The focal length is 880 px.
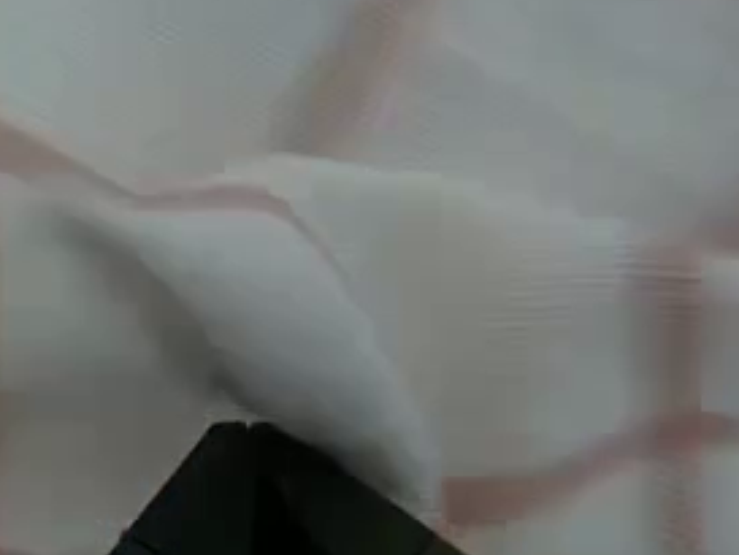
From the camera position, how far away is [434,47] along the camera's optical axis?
0.414 feet

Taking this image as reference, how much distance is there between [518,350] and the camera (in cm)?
12.4

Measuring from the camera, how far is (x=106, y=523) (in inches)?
4.52

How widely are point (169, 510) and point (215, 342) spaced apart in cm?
3.8

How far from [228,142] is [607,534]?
2.97 inches

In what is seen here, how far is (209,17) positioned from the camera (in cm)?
11.9

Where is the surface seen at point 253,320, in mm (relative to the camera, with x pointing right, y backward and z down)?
(-15, -111, 5)

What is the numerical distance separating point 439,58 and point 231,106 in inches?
1.16

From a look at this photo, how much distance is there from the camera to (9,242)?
112 mm

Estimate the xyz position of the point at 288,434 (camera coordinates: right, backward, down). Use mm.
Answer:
(-9, -100, 18)

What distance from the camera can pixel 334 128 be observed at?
0.407 ft

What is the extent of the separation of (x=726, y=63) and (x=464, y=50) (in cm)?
3.6

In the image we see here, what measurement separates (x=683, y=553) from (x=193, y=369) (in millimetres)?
73

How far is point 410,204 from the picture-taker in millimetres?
123

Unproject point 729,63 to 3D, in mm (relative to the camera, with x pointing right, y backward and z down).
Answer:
(47, -133, -29)

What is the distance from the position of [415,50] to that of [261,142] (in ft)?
0.081

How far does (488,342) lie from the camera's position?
123 millimetres

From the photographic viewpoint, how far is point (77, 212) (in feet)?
0.366
